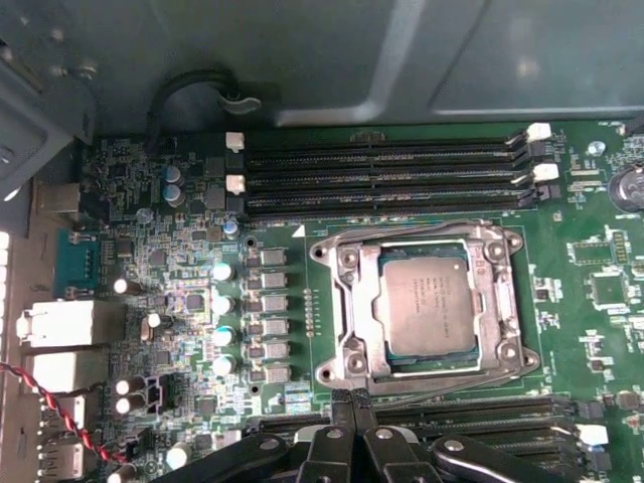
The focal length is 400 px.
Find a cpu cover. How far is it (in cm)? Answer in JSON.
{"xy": [502, 303], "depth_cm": 18.2}
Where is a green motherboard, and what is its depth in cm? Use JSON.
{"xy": [181, 303], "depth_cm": 18.2}
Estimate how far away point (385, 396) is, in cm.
17.7
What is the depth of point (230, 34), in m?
0.139
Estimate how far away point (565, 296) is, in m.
0.190
